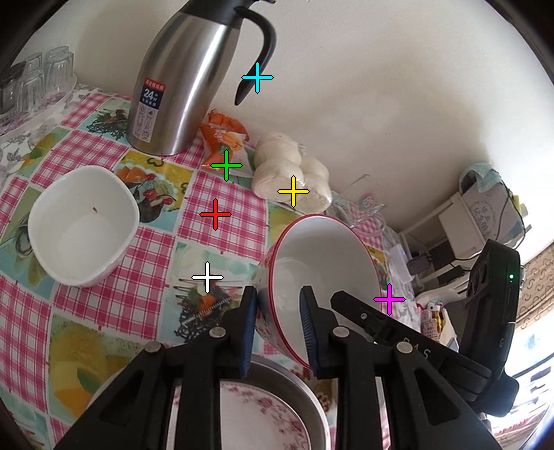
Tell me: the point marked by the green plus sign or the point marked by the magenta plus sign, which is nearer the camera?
point marked by the green plus sign
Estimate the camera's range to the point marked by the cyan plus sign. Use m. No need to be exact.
0.21
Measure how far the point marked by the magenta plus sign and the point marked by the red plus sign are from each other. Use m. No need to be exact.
0.43
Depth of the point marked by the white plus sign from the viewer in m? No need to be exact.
0.24
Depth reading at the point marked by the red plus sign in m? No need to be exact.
0.28
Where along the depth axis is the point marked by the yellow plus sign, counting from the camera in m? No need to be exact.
0.34
